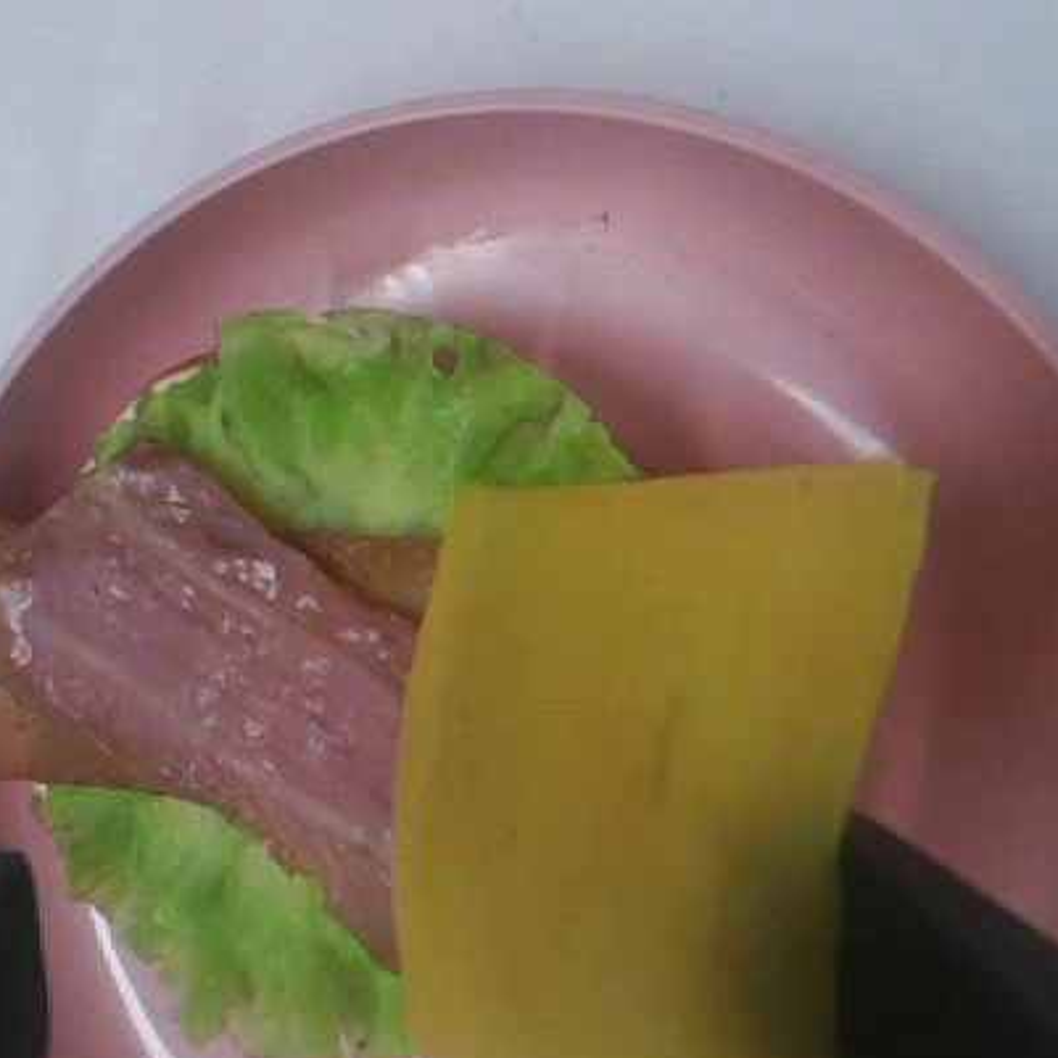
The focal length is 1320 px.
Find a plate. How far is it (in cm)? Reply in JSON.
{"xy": [745, 304], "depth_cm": 20.1}
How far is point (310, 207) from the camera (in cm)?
21.5
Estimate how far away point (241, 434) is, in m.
0.208
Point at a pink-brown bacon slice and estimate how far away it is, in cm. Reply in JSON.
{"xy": [175, 631], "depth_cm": 21.0}
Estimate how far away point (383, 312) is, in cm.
19.9
